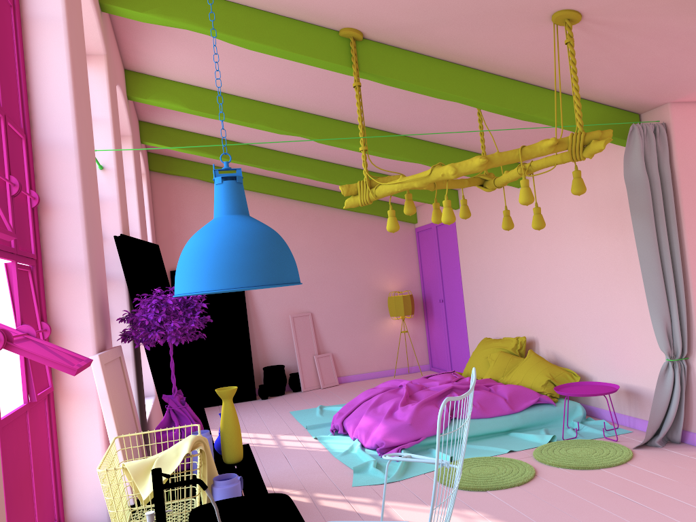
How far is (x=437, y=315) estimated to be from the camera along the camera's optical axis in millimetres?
10340

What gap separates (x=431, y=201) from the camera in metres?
9.00

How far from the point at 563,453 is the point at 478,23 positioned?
361 centimetres

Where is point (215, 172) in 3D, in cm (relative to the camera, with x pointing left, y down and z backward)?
(55, -39, -249)

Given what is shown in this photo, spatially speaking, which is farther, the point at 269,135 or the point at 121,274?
the point at 269,135

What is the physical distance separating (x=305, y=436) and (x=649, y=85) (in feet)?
16.1

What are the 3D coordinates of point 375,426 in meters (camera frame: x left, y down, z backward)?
(-0.28, 1.63, -6.21)

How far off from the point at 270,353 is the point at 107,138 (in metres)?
6.12

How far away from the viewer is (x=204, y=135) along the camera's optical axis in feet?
26.9

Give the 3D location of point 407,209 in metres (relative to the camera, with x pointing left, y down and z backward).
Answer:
(-0.47, -0.46, -4.74)

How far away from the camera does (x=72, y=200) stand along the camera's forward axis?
2.78m

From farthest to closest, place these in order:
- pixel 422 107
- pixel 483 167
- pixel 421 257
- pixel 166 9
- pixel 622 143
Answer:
pixel 421 257, pixel 422 107, pixel 622 143, pixel 166 9, pixel 483 167

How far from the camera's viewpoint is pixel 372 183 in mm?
4708

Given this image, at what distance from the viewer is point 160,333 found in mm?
3024

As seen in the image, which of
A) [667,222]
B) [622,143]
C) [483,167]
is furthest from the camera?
[622,143]

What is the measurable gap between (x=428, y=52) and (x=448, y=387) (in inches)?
132

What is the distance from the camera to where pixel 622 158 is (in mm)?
5700

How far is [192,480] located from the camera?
1.76m

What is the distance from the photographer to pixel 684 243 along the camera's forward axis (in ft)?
16.7

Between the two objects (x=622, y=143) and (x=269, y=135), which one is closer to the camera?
(x=622, y=143)

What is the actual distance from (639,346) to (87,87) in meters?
5.13

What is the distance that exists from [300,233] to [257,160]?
2.24 meters

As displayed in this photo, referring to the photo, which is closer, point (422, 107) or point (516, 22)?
point (516, 22)
